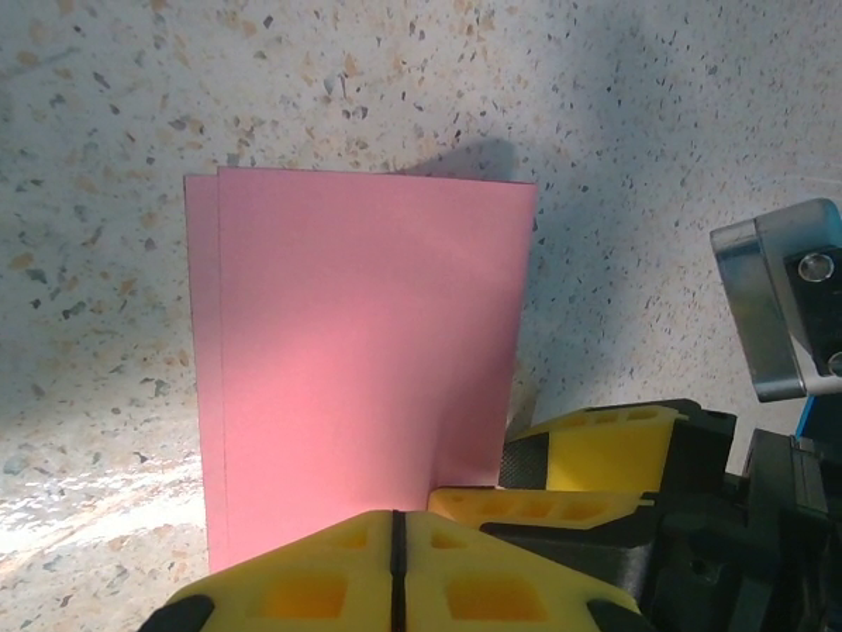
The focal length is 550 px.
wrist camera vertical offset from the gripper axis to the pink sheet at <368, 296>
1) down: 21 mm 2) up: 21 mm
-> 2
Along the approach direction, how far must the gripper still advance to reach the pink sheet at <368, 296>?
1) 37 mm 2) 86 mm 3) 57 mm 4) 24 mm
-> 3
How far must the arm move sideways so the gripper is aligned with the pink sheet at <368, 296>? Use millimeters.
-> left: 8 mm
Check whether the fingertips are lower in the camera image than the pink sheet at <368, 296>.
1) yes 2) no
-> 1
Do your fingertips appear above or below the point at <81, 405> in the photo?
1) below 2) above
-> 1
